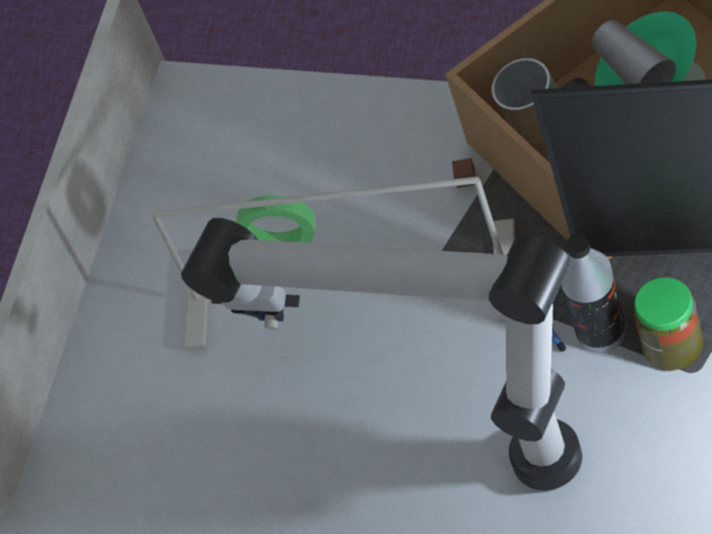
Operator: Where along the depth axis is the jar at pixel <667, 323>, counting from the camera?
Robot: about 349 cm
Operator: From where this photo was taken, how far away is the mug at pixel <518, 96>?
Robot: about 380 cm
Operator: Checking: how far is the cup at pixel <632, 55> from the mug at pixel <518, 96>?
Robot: about 20 cm
